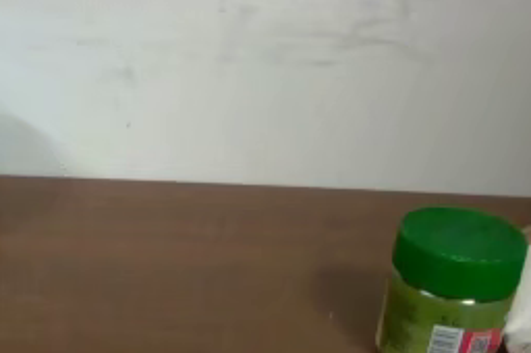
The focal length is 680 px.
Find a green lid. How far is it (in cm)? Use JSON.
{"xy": [459, 250], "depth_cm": 33.9}
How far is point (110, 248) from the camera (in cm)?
51.3
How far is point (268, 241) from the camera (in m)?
0.521
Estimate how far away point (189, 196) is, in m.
0.594
